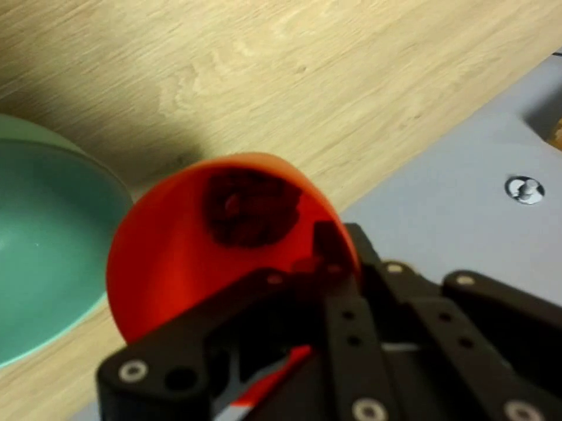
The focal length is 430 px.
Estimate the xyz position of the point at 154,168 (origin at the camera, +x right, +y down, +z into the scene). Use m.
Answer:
(-0.093, -0.031, 0.312)

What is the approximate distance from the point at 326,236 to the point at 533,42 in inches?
24.27

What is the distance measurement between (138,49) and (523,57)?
23.03 inches

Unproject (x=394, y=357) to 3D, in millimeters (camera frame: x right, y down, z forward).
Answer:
(25, 32, 95)

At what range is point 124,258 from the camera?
155 millimetres

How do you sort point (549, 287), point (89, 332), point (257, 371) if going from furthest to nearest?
1. point (549, 287)
2. point (89, 332)
3. point (257, 371)

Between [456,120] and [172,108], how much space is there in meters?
0.48

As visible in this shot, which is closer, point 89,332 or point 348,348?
point 348,348

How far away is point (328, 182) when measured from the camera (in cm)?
51.3

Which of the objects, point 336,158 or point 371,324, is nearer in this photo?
point 371,324

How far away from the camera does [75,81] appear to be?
23.1 centimetres

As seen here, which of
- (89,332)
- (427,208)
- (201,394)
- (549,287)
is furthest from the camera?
(427,208)

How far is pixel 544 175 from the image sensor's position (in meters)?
0.92

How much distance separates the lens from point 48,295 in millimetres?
279

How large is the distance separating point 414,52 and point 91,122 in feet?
1.11

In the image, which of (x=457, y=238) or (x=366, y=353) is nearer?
(x=366, y=353)

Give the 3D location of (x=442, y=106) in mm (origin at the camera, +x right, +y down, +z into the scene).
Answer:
(210, -136, 578)

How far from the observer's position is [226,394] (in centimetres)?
10.4

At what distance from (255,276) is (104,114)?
7.30 inches

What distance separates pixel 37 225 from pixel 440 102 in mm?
494

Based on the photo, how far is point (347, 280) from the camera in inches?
4.86

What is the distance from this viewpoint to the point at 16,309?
0.868 ft

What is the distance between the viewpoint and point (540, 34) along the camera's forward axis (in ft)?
2.02
